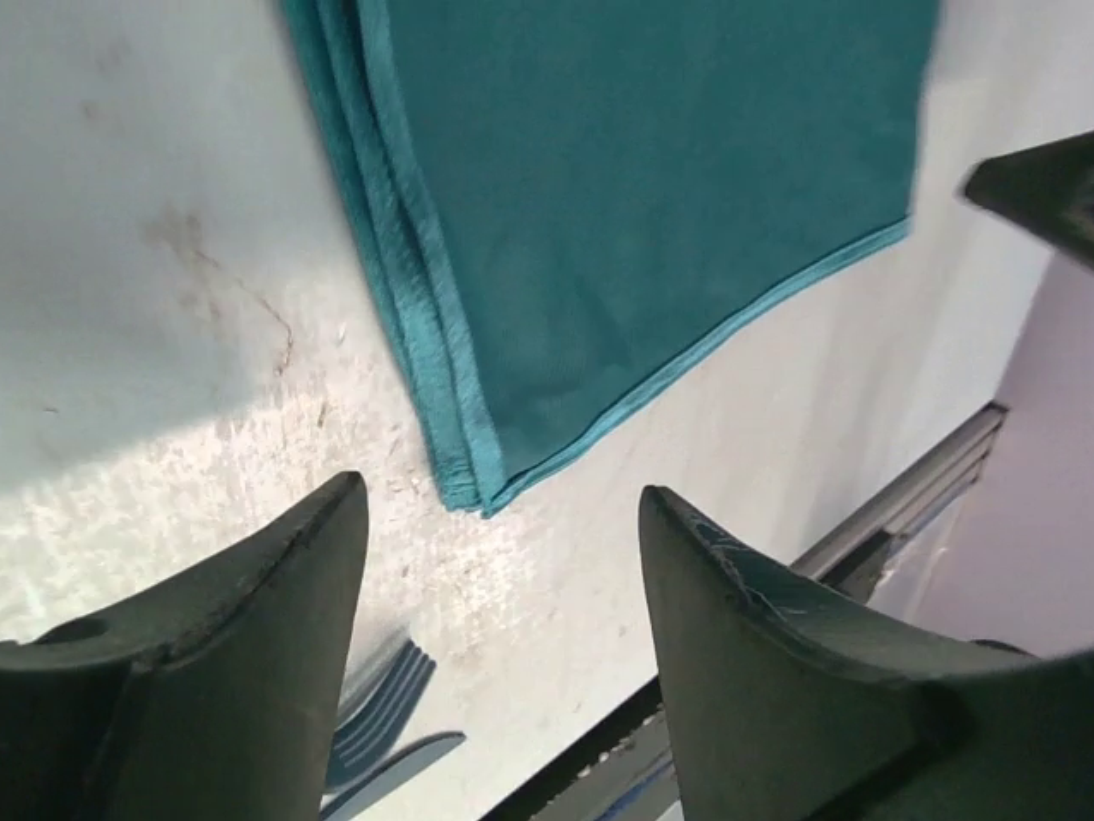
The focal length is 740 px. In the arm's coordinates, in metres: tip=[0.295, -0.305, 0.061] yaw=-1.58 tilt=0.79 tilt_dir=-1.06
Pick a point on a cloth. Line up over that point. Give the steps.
Cloth: at (625, 163)
Going straight down, the gripper lands at: (373, 414)
Offset right in the image ≈ 0.080 m
Offset up in the image ≈ 0.050 m
Image right, in the arm's axes = (cos(yaw), sin(yaw)) = (cos(-1.58), sin(-1.58)) = (-0.009, -1.000)
Image up, in the arm's axes = (-sin(yaw), cos(yaw)) = (1.000, -0.009)
Move = offset right * image right + offset up * image up = 0.080 * (-0.009, -1.000) + 0.050 * (1.000, -0.009) = (0.049, -0.080) m
Target = tip + move = (0.295, -0.305) + (0.049, -0.080) = (0.344, -0.385) m
Distance to move = sqrt(0.049^2 + (-0.080)^2) = 0.094 m
Lined up before the move (within 0.02 m)? 0.094 >= 0.02, so no
